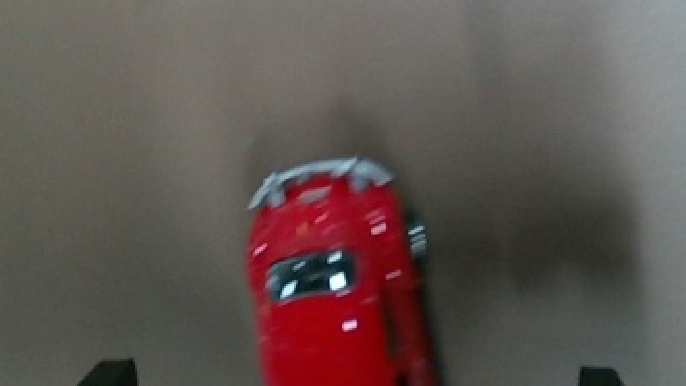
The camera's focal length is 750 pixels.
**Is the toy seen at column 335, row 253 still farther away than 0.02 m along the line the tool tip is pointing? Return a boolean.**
True

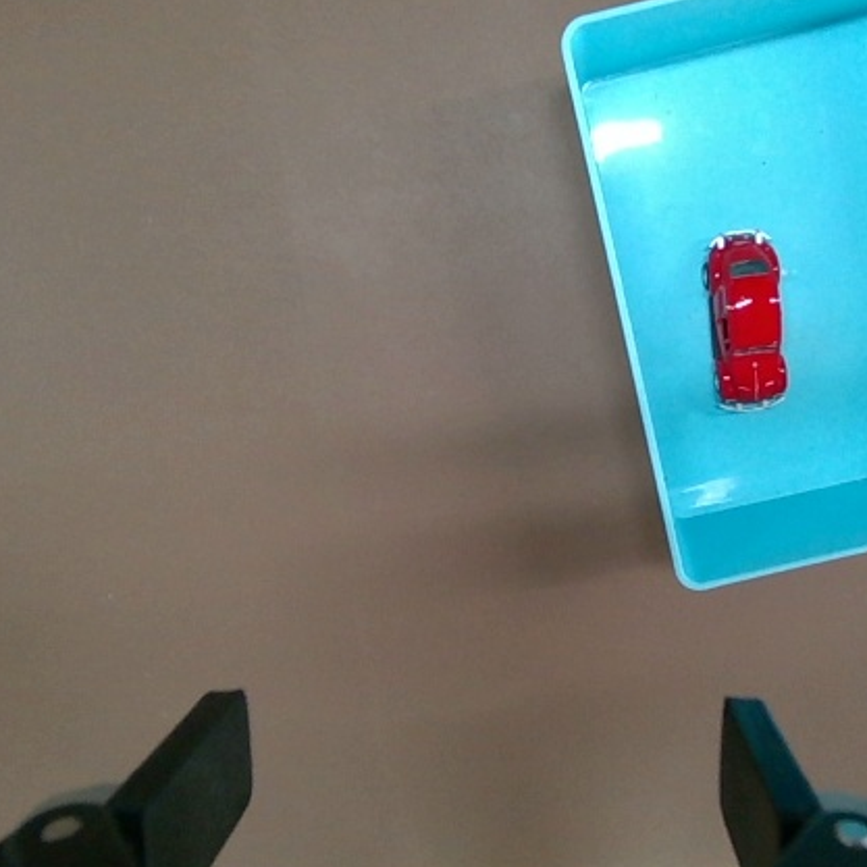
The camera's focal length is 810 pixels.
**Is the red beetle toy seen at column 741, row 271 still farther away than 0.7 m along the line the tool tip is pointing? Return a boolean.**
False

